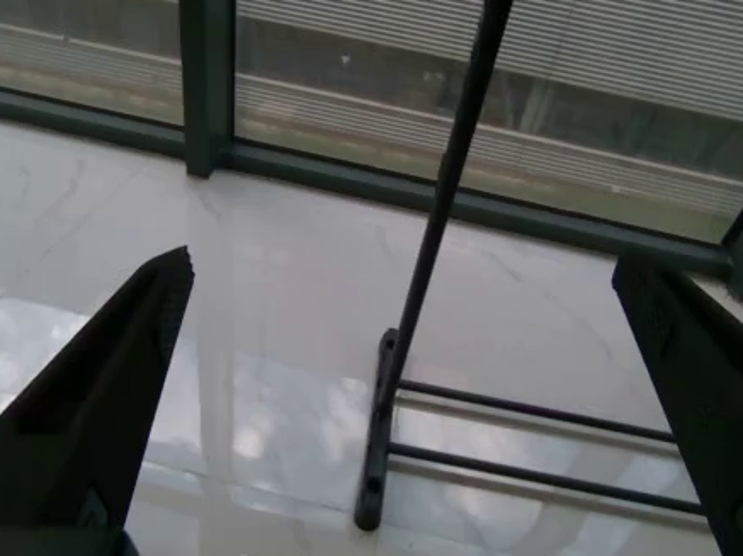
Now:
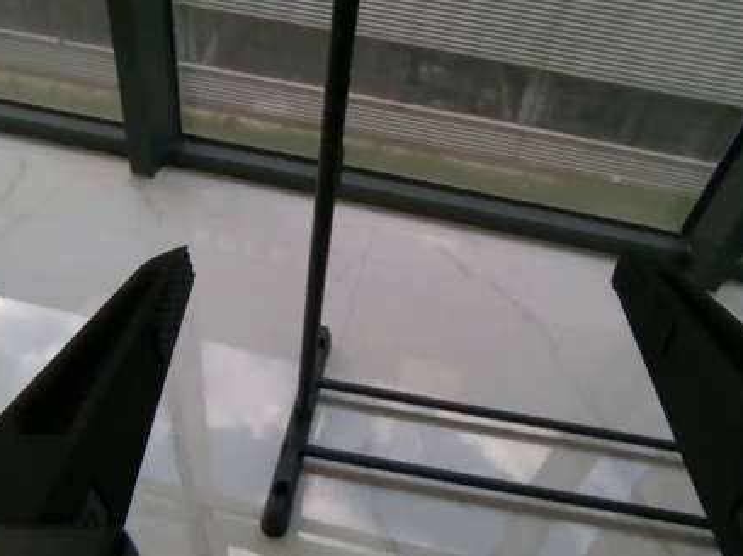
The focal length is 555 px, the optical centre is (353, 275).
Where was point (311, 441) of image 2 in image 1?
[394, 439]
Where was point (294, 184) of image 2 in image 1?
[342, 188]
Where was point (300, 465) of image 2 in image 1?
[386, 461]
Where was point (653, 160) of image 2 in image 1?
[697, 175]
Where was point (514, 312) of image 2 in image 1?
[567, 319]
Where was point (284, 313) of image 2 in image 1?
[349, 315]
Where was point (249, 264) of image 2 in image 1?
[309, 267]
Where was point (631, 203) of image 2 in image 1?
[673, 216]
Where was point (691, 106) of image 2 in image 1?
[737, 124]
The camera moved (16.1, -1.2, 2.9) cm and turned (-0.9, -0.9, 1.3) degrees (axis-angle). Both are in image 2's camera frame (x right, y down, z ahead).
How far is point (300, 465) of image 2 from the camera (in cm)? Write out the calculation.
Same point in image 1: (386, 461)
Lens distortion: small
Without the rotation = (386, 461) rotated by (0.9, 0.9, -1.3) degrees = (399, 451)
Shift in x = 399 - 300 = 99 px
Pixels from centre = 399 - 353 = 46 px
Depth = (focal length · move right - pixels from centre · move ahead) / shift = (555 · 16.1 - 46 · 2.9) / 99 = (8935.5 - 133.4) / 99 = 8802.1 / 99 = 88.9 cm
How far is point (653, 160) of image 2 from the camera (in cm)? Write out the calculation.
Same point in image 1: (697, 175)
Lens distortion: small
Without the rotation = (697, 175) rotated by (0.9, 0.9, -1.3) degrees = (708, 157)
Shift in x = 708 - 653 = 55 px
Pixels from centre = 708 - 353 = 355 px
Depth = (focal length · move right - pixels from centre · move ahead) / shift = (555 · 16.1 - 355 · 2.9) / 55 = (8935.5 - 1029.5) / 55 = 7906 / 55 = 143.7 cm
